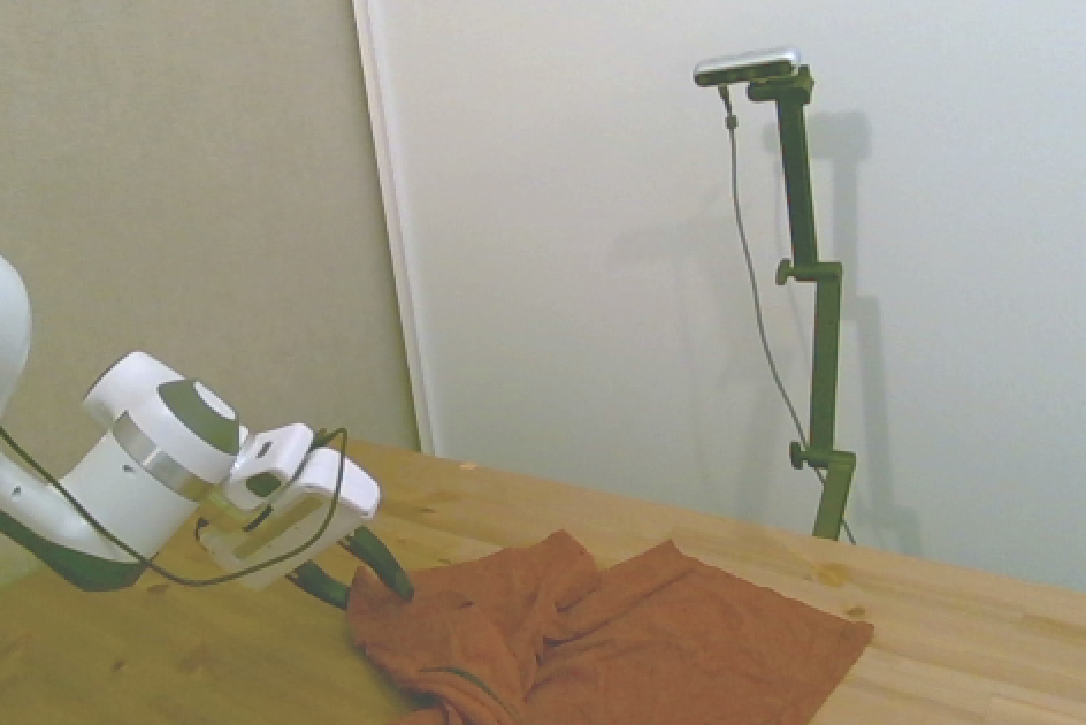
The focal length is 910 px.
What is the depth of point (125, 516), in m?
0.701
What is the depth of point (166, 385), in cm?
73.5
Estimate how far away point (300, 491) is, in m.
0.812
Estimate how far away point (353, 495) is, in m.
0.808
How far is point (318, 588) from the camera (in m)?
0.901
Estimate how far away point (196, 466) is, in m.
0.715
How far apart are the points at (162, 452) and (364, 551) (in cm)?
23.4
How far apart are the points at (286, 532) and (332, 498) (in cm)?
7.7
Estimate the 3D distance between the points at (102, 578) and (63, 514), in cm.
6.0
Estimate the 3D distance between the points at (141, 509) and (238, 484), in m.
0.112
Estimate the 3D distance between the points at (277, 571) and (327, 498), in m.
0.130
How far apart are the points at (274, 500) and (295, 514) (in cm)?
3.3
